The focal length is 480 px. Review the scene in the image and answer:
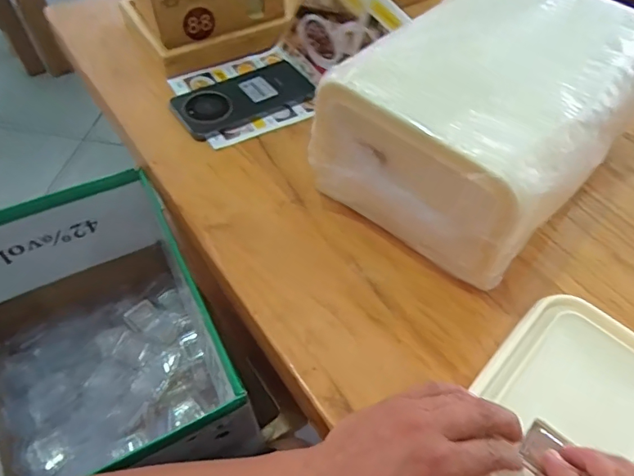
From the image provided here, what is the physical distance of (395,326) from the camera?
408mm

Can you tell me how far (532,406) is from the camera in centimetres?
35.4

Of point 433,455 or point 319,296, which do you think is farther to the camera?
point 319,296

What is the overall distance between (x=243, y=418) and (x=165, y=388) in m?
0.205

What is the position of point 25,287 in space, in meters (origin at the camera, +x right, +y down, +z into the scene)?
(-0.352, 0.061, 0.612)

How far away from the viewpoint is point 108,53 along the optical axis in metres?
0.640

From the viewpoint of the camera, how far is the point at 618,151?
1.808ft

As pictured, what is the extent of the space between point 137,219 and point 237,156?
180 mm

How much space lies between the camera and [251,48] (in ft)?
2.111

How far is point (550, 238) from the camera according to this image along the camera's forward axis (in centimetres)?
46.9

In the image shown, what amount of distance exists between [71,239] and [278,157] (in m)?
0.273

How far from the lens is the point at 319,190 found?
19.35 inches

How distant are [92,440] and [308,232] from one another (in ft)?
1.146

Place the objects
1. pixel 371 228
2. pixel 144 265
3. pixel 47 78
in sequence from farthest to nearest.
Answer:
pixel 47 78
pixel 144 265
pixel 371 228

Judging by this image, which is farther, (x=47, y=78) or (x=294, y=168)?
(x=47, y=78)

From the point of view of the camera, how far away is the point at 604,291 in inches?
17.15

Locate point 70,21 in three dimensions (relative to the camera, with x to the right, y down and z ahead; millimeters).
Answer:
(-322, -283, 674)

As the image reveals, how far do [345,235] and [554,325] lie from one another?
202mm

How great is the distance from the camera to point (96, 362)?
0.628 metres

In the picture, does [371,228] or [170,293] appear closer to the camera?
[371,228]

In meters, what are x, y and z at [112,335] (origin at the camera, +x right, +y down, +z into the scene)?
(-0.270, 0.131, 0.658)

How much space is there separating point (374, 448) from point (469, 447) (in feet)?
0.193

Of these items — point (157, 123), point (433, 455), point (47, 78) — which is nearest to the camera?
point (433, 455)
